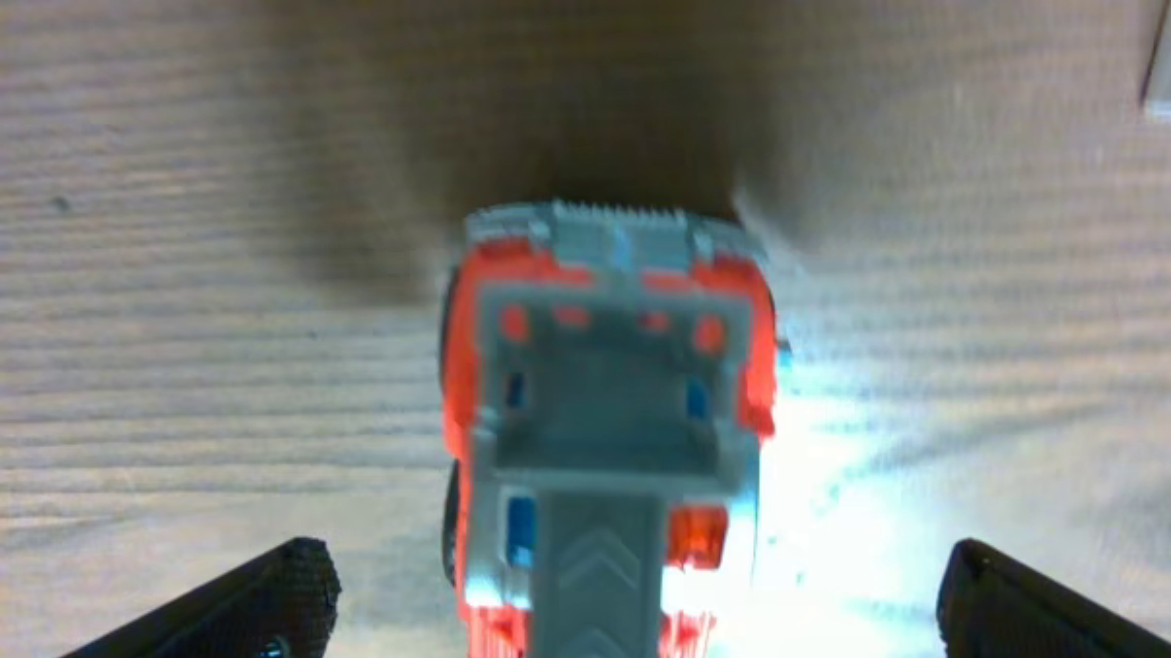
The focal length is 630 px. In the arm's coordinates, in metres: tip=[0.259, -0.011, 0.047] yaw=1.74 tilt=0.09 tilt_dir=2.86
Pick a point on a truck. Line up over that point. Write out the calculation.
Truck: at (608, 427)
Going straight down, the gripper lands at: (619, 574)
Error right in the picture ≈ -0.001 m
Error up in the picture ≈ 0.022 m
Picture right, in the arm's axes = (cos(yaw), sin(yaw)) = (cos(1.74), sin(1.74)) = (-0.168, 0.986)
Picture up, in the arm's axes = (-sin(yaw), cos(yaw)) = (-0.986, -0.168)
Move = error right · picture right + error up · picture up = -0.001 · (-0.168, 0.986) + 0.022 · (-0.986, -0.168) = (-0.022, -0.005) m
Target = tip + move = (0.259, -0.011) + (-0.022, -0.005) = (0.237, -0.016) m
Distance to move = √((-0.022)² + (-0.005)²) = 0.023 m
Lined up already (within 0.02 m)? 0.023 ≥ 0.02, so no
